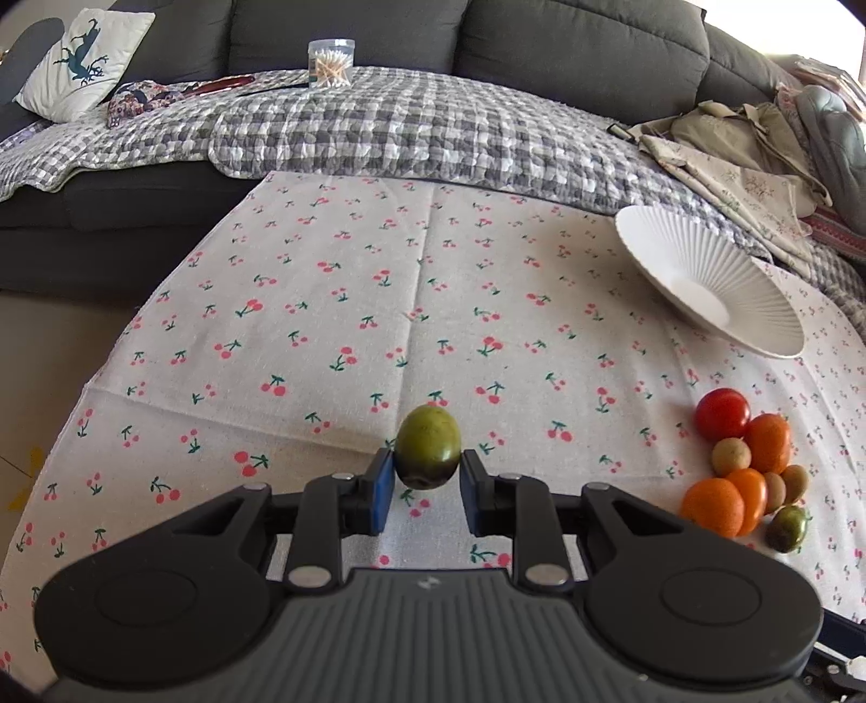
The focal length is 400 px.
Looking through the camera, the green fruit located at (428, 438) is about 14 cm away.
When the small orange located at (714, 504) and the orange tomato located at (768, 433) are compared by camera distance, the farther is the orange tomato.
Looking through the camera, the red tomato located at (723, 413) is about 20 cm away.
